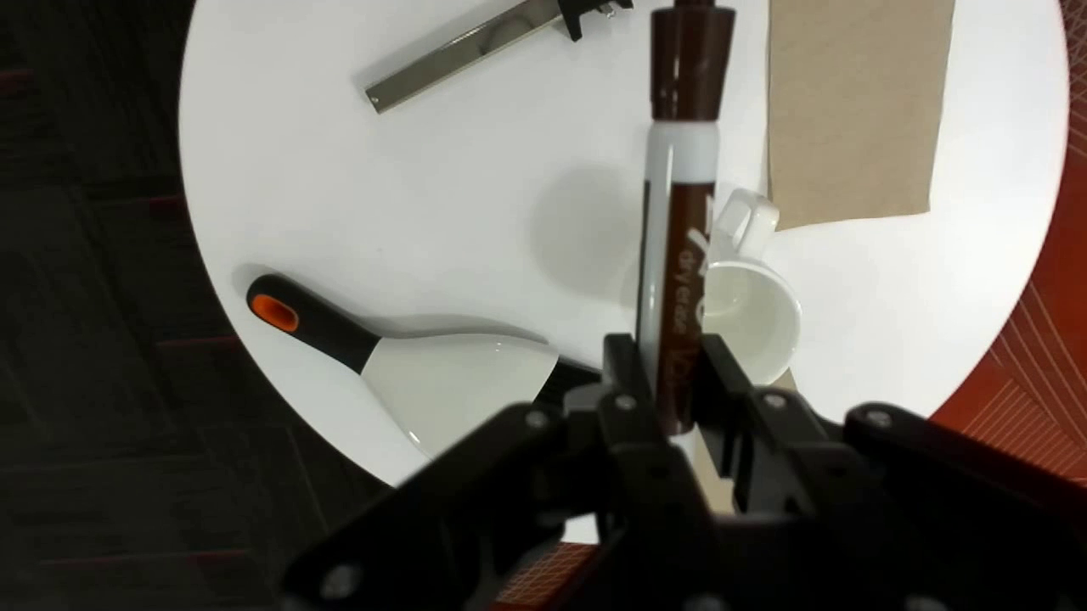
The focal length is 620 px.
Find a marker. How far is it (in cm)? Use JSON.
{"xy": [692, 26], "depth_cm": 12.5}
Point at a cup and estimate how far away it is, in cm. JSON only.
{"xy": [752, 306], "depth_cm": 39.4}
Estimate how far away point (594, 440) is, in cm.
12.3
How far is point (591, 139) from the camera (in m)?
0.407
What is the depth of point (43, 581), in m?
1.730
